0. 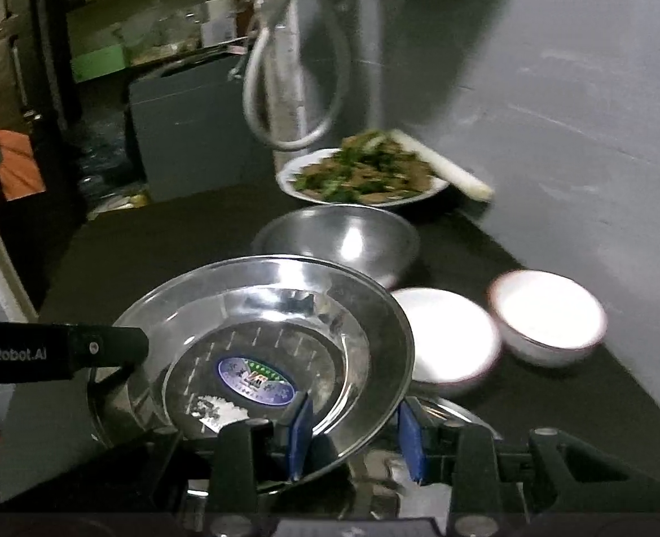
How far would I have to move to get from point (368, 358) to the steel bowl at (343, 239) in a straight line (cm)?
They're about 20.0 centimeters apart.
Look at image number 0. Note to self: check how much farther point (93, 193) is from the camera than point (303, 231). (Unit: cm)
I'd say 117.2 centimeters.
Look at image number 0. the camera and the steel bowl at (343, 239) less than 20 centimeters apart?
Nope
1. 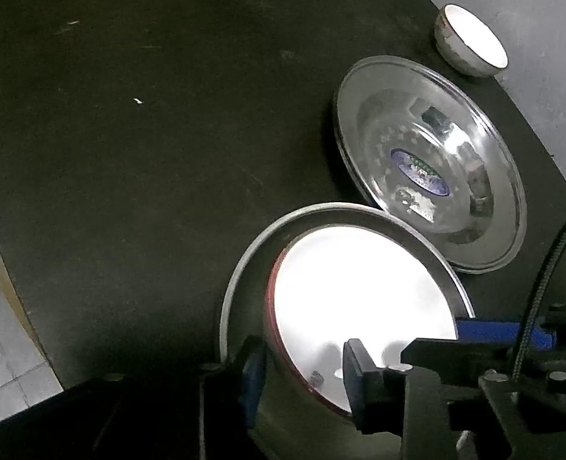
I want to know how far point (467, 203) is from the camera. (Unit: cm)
I'd estimate 29.9 centimeters.
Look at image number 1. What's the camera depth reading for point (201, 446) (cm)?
6.9 centimeters from the camera.
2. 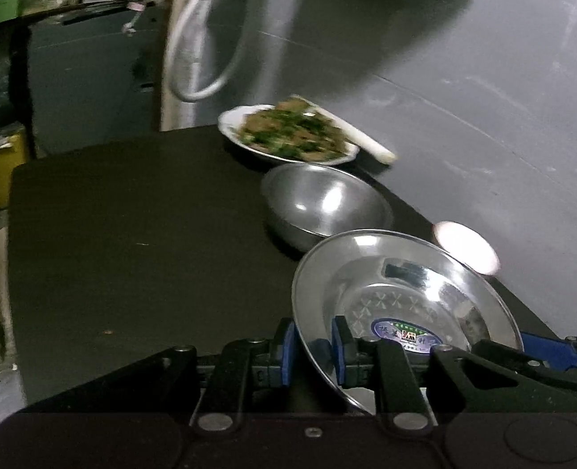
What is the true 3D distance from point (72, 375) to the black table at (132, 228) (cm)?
~15.7 centimeters
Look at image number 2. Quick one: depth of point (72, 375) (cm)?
Maybe 18.2 centimeters.
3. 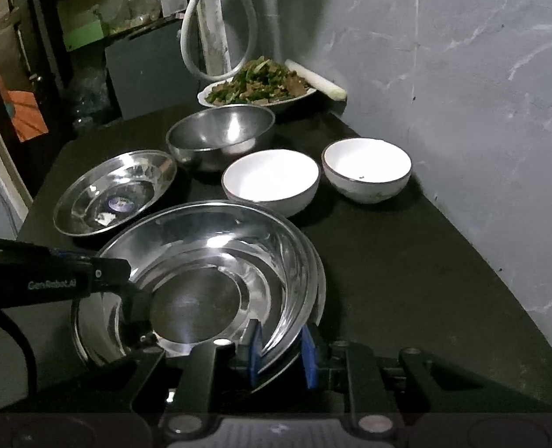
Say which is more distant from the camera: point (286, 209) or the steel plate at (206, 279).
It's point (286, 209).
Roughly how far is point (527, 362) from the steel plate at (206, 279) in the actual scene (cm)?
I'd say 23.6 centimeters.
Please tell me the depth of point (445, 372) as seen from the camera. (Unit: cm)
I'd estimate 7.2 centimeters.
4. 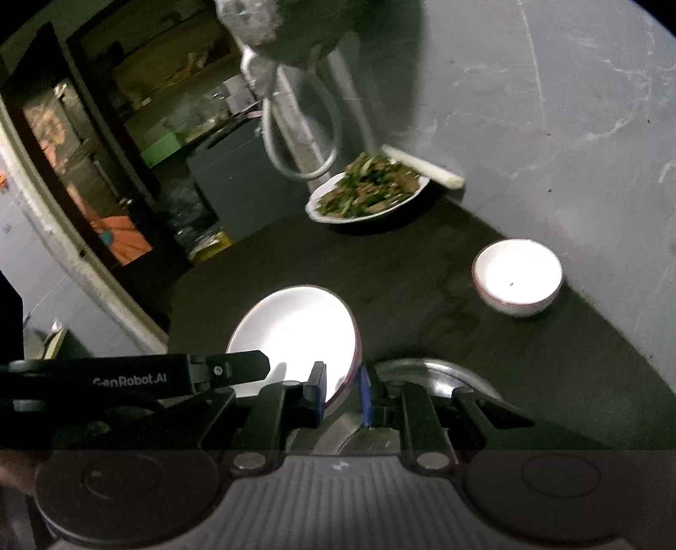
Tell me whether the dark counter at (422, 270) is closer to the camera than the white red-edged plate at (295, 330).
Nope
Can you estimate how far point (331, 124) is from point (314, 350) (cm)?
Roughly 64.5 centimeters.
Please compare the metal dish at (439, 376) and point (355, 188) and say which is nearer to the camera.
The metal dish at (439, 376) is closest.
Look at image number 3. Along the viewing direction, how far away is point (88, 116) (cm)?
Estimated at 150.9 centimeters.
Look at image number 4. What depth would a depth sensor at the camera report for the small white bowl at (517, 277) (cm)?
Estimated at 25.3 centimeters.
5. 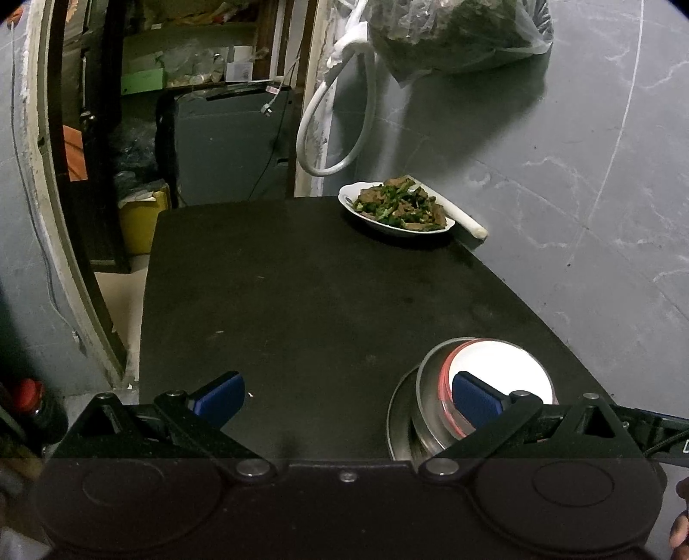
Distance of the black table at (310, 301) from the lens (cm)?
It's 35.2 centimeters away.
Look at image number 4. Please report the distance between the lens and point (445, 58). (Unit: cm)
Approximately 24.9 centimeters.
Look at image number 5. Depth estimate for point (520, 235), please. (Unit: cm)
It's roughly 41.5 centimeters from the lens.
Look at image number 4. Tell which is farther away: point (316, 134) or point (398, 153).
Point (316, 134) is more distant.
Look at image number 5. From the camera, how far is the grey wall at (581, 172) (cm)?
30.3 centimeters or so.
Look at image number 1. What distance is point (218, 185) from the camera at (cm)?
Approximately 23.5 centimeters.
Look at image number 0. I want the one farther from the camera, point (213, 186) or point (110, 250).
That's point (213, 186).
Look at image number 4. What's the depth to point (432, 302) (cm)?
About 31.2 centimeters from the camera.
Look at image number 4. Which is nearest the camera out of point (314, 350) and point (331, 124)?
Point (314, 350) is nearer.
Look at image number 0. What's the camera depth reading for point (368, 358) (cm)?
I'd say 16.7 centimeters.
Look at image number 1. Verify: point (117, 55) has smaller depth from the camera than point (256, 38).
Yep
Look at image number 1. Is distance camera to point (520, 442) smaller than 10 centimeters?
Yep
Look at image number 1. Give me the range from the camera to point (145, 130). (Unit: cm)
Looks like 23.1 centimeters.
